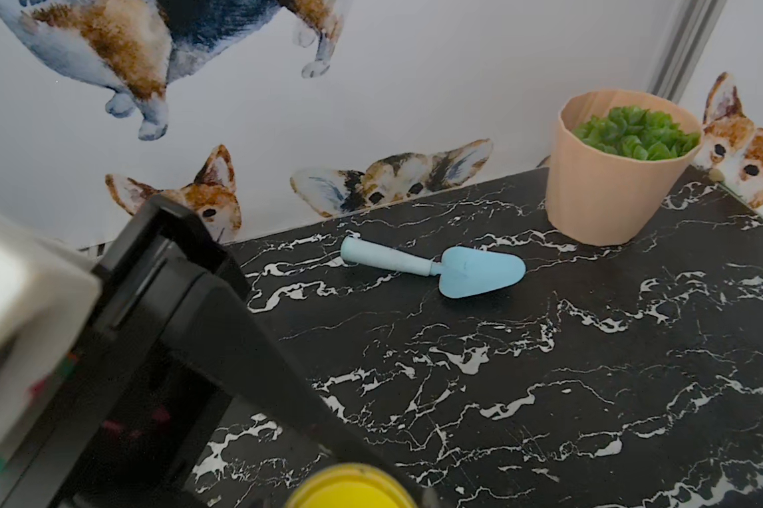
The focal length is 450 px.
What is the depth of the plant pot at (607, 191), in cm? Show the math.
Real span ≈ 12.5 cm
Opposite edges: (555, 123), (663, 198)
Span in the image = √((663 - 555)² + (198 - 123)²) = 131 px
Distance from the camera = focal length · real span / span in the image = 450 · 12.5 / 131 = 42.9 cm
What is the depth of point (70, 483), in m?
0.094
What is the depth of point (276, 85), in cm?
49.0
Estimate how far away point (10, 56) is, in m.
0.408
